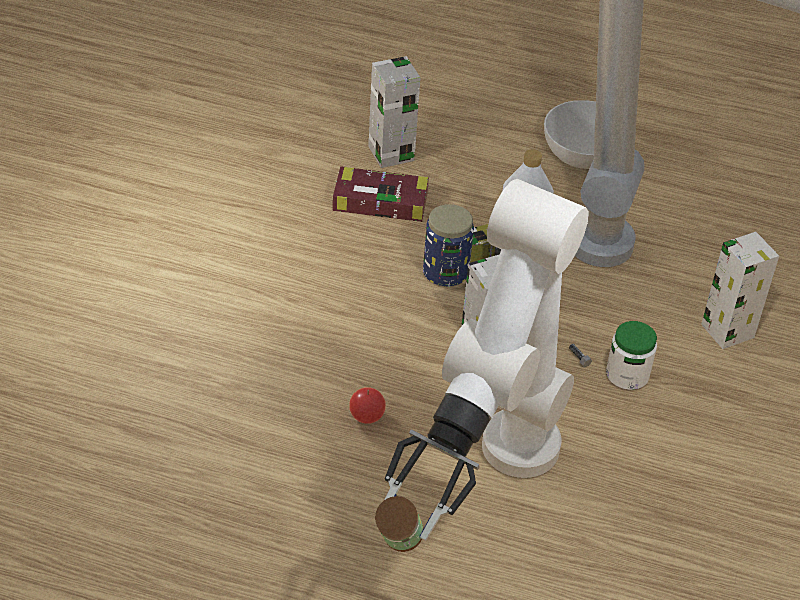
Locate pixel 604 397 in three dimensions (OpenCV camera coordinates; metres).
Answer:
(0.353, 0.168, 2.663)

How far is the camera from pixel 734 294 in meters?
2.672

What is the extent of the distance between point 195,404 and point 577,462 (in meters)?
0.647

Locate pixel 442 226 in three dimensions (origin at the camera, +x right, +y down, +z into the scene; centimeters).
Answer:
(7.6, -13.1, 275.2)

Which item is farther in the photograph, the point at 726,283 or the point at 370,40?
the point at 370,40

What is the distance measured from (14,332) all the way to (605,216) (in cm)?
107.6

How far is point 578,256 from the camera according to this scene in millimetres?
2900

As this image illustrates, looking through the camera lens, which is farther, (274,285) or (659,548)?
(274,285)

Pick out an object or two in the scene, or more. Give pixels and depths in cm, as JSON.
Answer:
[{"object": "box", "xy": [380, 194], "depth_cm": 295.3}]

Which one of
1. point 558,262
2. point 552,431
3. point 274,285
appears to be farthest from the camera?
point 274,285

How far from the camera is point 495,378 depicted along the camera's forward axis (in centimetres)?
216.4

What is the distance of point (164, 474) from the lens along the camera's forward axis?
8.190ft

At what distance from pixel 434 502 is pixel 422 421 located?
171mm

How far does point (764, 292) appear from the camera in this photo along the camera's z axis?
269.6cm

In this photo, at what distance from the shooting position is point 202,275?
282.7cm

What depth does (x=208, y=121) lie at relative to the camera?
314.6 centimetres

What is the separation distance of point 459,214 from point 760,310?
560 mm

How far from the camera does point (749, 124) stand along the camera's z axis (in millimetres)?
3228
